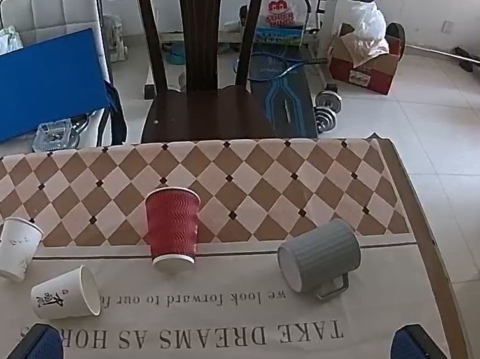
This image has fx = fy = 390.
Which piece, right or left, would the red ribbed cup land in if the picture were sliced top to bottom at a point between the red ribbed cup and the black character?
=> right
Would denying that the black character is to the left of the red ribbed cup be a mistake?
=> yes
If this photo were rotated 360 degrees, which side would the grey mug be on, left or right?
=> right
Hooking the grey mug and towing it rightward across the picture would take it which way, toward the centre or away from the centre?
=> away from the centre
